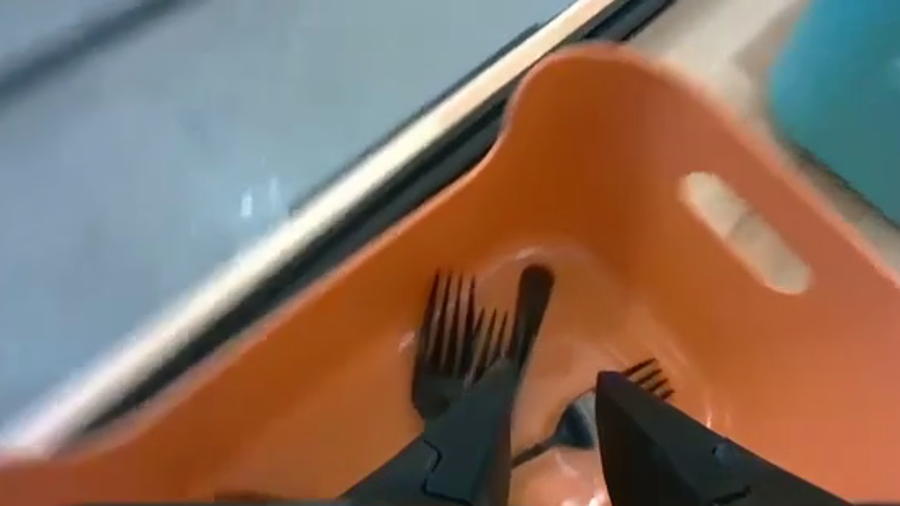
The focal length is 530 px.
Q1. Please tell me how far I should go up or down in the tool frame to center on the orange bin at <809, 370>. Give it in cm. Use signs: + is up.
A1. -4.4

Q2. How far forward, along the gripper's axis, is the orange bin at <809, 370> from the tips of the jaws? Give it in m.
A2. 0.095

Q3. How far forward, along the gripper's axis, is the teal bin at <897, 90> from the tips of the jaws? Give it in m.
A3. 0.174

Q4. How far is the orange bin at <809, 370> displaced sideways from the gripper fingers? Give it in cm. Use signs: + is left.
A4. -11.2

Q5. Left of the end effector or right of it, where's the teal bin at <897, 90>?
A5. right

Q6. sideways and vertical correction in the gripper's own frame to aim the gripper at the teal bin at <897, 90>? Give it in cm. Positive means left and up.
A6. -17.6, 6.4

